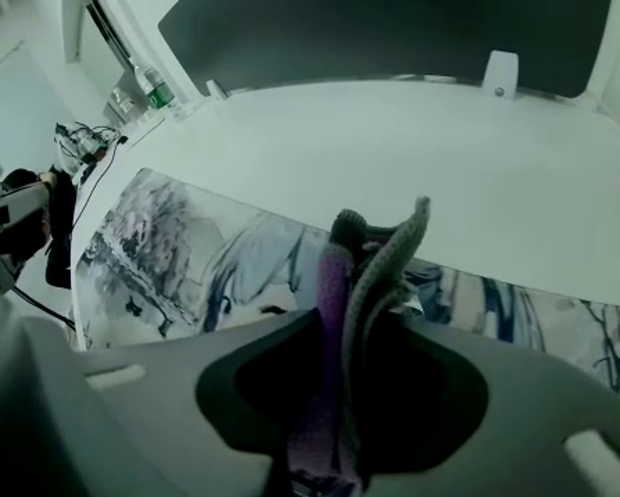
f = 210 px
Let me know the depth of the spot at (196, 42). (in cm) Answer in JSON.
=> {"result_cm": 30.4}
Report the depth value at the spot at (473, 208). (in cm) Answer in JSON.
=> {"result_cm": 12.3}
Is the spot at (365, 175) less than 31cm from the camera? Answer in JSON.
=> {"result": true}
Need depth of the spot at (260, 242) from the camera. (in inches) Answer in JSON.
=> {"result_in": 7.4}
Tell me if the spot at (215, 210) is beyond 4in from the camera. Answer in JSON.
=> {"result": true}
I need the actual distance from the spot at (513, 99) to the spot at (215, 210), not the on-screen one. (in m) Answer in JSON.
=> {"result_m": 0.387}
